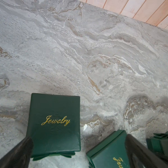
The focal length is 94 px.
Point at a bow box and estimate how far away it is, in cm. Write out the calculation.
Position in the image: (54, 123)
Edge pixels: (27, 126), (80, 126)
Span in pixels = 80 - 27 = 53 px
Real span ~ 8.0 cm
Depth = focal length * real span / span in pixels = 94 * 8.0 / 53 = 14.2 cm
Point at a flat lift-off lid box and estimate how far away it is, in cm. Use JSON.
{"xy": [106, 149], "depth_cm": 16.0}
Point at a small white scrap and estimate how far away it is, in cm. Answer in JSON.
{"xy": [84, 127], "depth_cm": 19.7}
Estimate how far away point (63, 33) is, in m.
0.255
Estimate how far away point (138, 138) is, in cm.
22.3
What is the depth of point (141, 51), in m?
0.327
